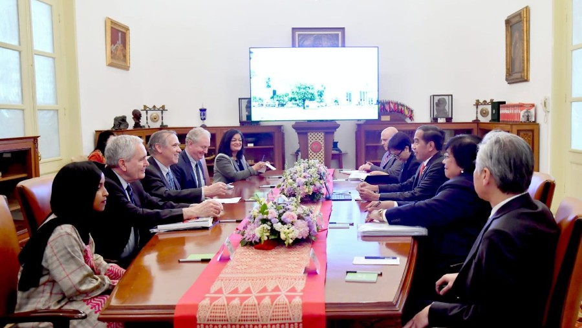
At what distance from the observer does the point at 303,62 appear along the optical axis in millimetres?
8438

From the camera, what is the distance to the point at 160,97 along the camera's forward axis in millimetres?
8820

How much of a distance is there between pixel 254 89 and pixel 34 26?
3497 mm

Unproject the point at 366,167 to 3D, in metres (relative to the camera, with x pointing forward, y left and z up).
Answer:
(5.94, -0.85, -0.04)

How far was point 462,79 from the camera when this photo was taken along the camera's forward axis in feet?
28.8

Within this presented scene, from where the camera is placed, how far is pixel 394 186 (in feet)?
15.4

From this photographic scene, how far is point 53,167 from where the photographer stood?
609 cm

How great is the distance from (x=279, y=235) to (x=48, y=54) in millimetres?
4762

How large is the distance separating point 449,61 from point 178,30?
452cm

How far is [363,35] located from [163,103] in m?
3.51

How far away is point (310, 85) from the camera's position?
8.44 m

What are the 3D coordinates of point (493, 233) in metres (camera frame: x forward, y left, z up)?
(1.80, -0.69, -0.24)

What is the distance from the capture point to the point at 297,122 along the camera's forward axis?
830cm

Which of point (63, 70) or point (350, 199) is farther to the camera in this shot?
point (63, 70)

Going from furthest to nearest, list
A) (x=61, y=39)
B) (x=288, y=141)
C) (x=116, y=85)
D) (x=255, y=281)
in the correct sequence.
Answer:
(x=288, y=141) → (x=116, y=85) → (x=61, y=39) → (x=255, y=281)

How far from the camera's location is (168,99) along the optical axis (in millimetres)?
8883

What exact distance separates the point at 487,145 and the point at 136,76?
7.18m

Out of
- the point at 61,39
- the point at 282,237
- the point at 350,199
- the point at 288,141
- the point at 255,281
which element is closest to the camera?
the point at 255,281

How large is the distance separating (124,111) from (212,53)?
6.25ft

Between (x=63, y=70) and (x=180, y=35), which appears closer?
(x=63, y=70)

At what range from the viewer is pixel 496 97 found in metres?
8.43

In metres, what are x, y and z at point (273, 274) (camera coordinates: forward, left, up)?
(2.04, 0.07, -0.42)

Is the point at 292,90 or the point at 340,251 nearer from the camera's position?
the point at 340,251
